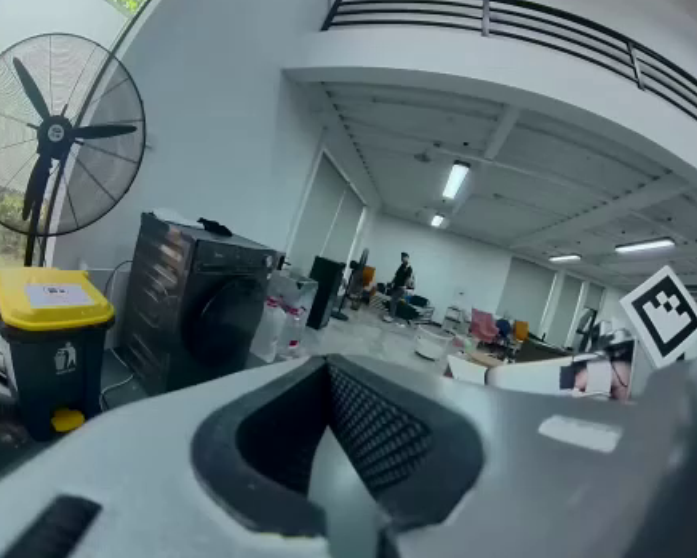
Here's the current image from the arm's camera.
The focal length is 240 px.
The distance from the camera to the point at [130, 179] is 0.744 m.
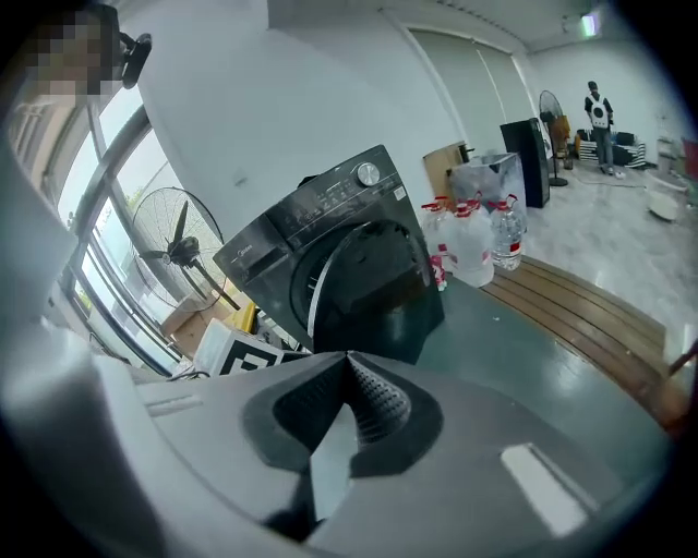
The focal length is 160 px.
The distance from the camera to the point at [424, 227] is 1.118 m.
